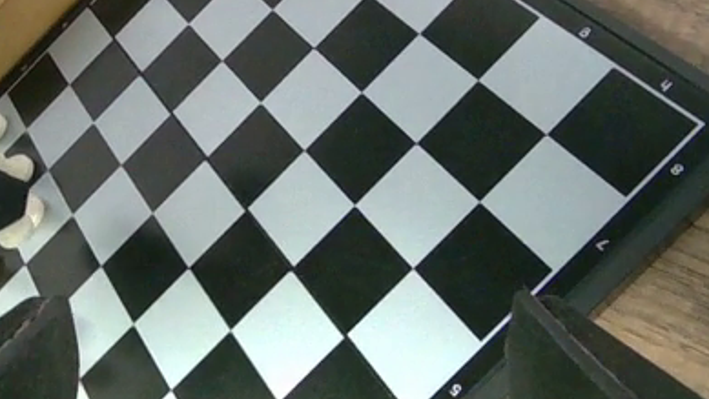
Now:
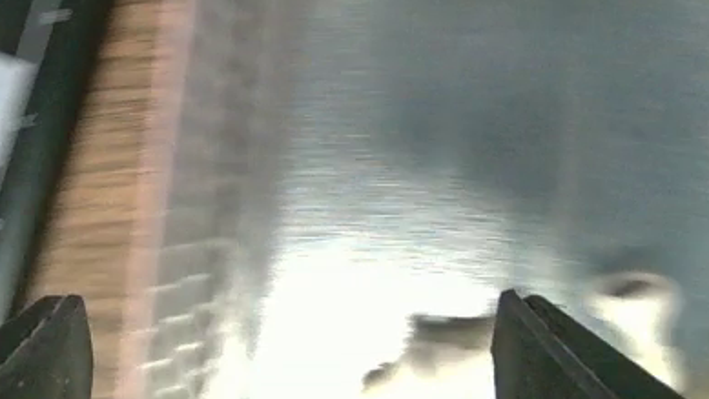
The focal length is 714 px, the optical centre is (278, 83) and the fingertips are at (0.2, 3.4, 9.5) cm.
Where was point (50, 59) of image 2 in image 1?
[640, 198]
